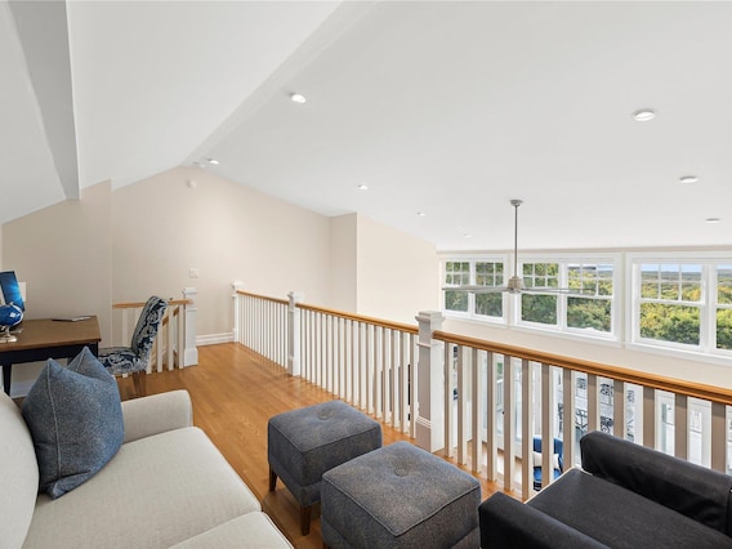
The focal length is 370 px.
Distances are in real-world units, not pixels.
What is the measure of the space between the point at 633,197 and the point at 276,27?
12.7 ft

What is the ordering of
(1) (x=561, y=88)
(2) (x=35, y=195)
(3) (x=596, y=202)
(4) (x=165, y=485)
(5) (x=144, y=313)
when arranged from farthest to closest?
(3) (x=596, y=202), (5) (x=144, y=313), (2) (x=35, y=195), (1) (x=561, y=88), (4) (x=165, y=485)

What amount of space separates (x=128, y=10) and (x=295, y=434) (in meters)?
1.91

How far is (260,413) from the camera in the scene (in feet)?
10.3

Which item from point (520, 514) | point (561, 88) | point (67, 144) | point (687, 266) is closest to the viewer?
point (520, 514)

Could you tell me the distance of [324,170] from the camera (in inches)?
189

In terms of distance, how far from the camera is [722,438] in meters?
1.35

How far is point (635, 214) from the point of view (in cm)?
428

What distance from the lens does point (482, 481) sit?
219 cm

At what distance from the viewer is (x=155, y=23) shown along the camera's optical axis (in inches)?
61.8

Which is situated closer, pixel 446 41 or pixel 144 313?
pixel 446 41

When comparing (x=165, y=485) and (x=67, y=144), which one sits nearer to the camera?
(x=165, y=485)

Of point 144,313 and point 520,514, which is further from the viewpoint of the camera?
point 144,313

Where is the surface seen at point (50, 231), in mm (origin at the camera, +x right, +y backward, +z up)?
(-3045, -3792, 420)

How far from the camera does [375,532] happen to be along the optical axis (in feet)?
4.35

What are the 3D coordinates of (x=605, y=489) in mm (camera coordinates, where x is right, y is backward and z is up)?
(904, -1368, -809)

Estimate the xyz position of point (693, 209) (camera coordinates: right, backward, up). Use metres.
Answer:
(3.55, -3.87, 0.70)

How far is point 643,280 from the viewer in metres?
5.55

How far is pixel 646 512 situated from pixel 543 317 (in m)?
5.94

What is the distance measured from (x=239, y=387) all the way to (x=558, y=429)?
17.1 feet

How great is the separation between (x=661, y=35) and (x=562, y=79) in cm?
56

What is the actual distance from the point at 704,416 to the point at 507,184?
383 centimetres

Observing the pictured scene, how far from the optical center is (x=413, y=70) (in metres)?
2.57
